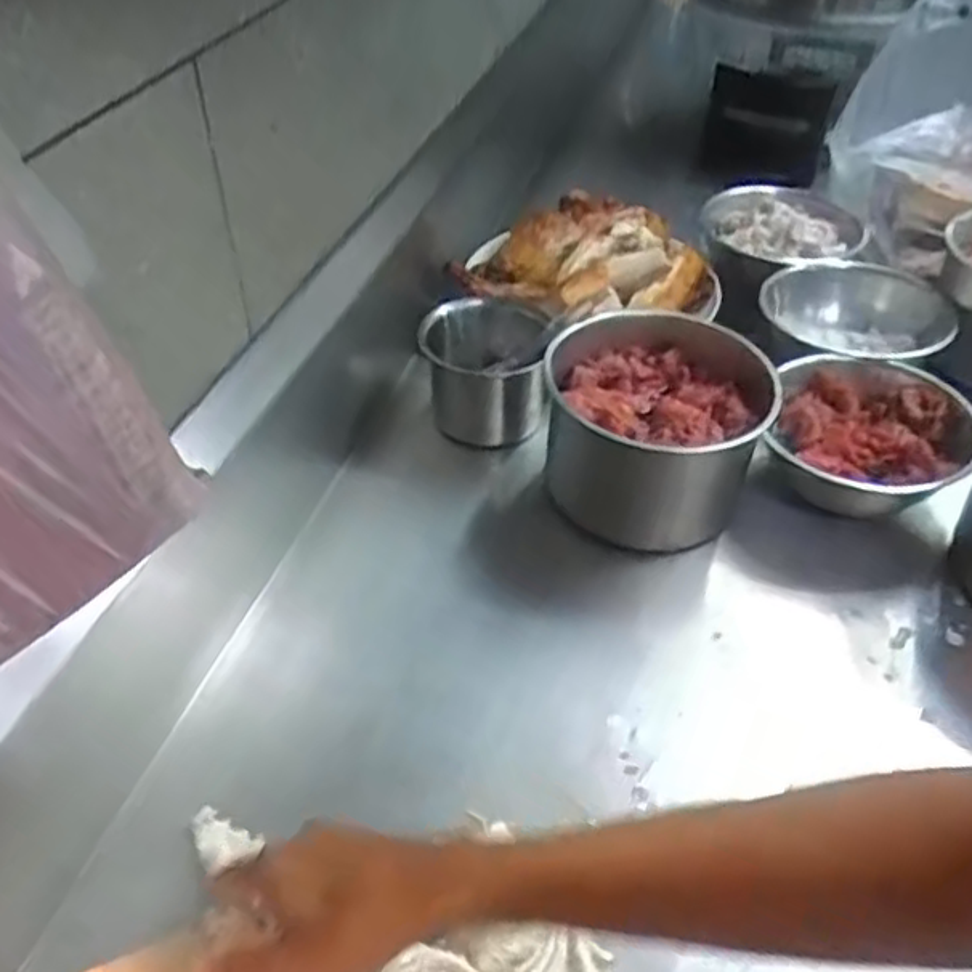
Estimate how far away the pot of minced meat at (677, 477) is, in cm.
72.0
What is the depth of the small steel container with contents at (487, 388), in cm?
80.5
